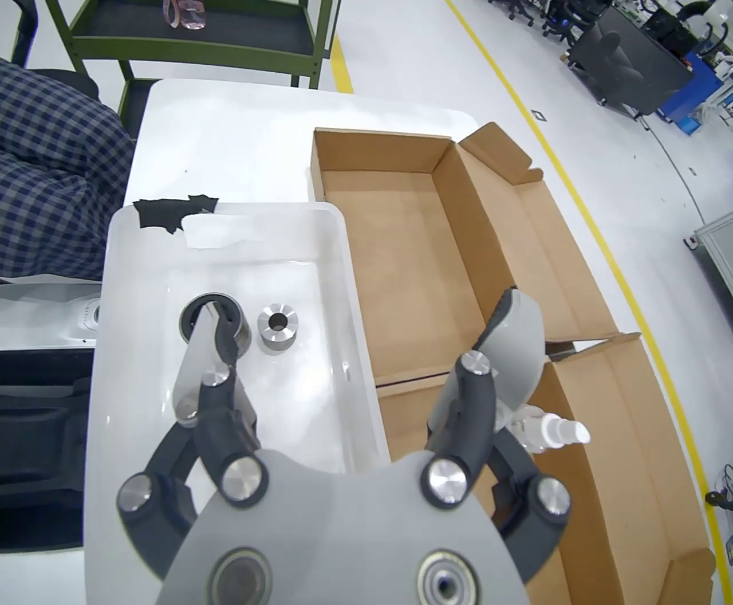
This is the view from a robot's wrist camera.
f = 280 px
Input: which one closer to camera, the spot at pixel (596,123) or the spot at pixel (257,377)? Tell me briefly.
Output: Pretty sure it's the spot at pixel (257,377).
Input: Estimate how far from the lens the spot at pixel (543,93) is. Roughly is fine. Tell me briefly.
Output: Its depth is about 7 ft.
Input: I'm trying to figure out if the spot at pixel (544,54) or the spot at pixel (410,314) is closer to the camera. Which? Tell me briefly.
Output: The spot at pixel (410,314), it seems.
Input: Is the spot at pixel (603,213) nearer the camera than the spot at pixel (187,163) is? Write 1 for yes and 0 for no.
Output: 0
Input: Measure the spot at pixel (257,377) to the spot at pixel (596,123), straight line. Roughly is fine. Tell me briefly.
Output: Close to 11 ft.
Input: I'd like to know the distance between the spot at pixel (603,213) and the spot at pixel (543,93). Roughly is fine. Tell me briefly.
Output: I'd say 4 ft.
